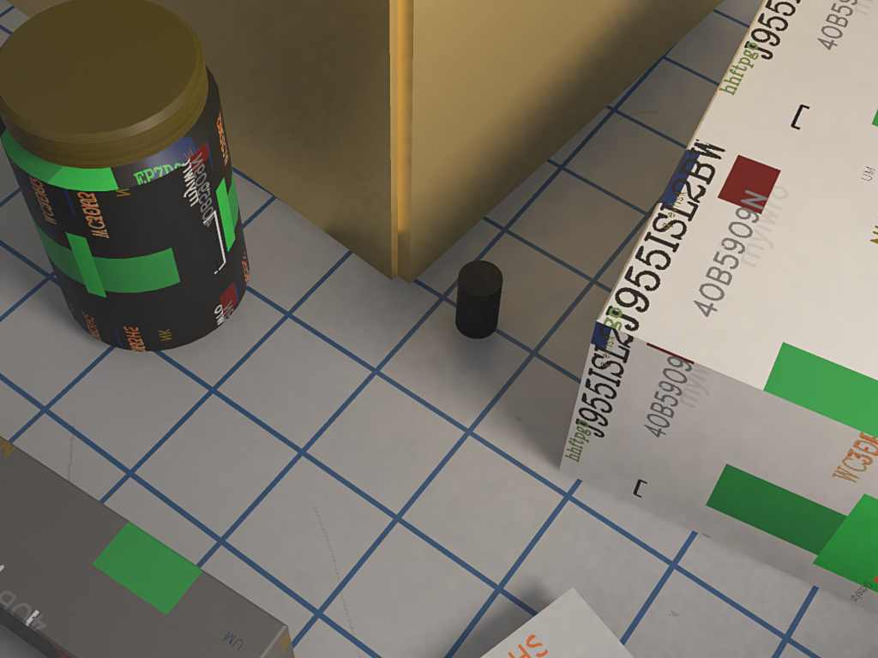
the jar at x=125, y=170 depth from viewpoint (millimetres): 357
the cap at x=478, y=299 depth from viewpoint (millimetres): 424
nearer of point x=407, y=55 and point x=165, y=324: point x=407, y=55
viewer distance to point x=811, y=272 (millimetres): 348
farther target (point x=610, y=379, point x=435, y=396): point x=435, y=396
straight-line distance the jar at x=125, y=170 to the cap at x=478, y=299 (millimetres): 134
